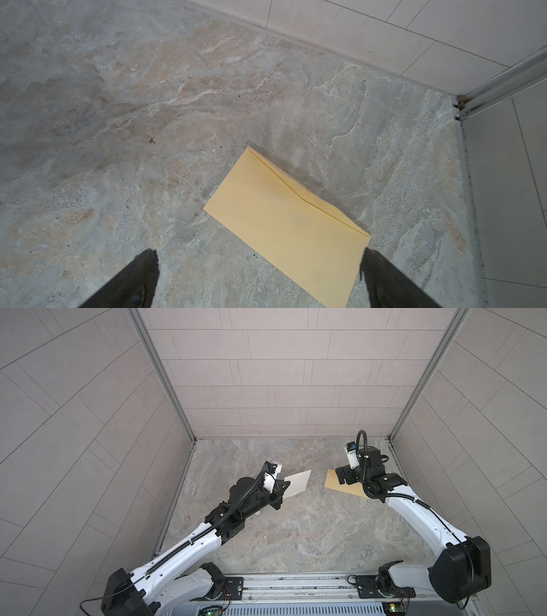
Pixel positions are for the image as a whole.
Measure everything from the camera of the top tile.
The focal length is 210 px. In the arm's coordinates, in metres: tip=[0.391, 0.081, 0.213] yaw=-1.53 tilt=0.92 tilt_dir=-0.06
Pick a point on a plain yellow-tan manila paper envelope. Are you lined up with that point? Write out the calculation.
Plain yellow-tan manila paper envelope: at (289, 226)
Going straight down, the gripper lands at: (236, 255)
Gap right in the picture ≈ 0.071 m
Gap up in the picture ≈ 0.033 m
Picture right, in the arm's axes = (cos(yaw), sin(yaw)) = (cos(-1.53), sin(-1.53)) = (0.041, -0.999)
Picture up, in the arm's axes = (-sin(yaw), cos(yaw)) = (0.999, 0.041)
Move = gap right · picture right + gap up · picture up = 0.071 · (0.041, -0.999) + 0.033 · (0.999, 0.041) = (0.036, -0.070) m
New position = tip + move = (0.391, 0.081) + (0.036, -0.070) = (0.427, 0.011) m
Length of the move = √(0.036² + (-0.070)²) = 0.079 m
Lined up (within 0.02 m)? 0.079 ≥ 0.02, so no
